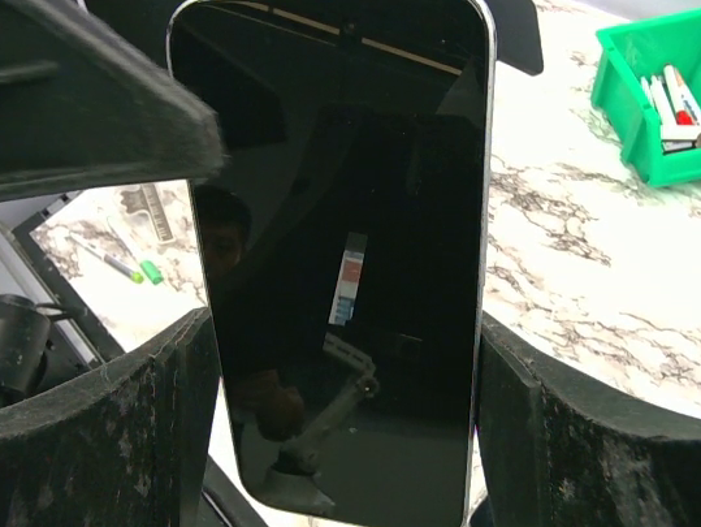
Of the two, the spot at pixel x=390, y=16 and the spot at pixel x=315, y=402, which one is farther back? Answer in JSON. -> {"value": "spot at pixel x=315, y=402"}
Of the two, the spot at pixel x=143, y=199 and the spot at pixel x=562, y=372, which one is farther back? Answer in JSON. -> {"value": "spot at pixel x=143, y=199"}
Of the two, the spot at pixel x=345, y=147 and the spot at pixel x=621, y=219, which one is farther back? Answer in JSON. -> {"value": "spot at pixel x=621, y=219"}
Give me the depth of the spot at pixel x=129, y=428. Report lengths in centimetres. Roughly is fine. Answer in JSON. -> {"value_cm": 9}
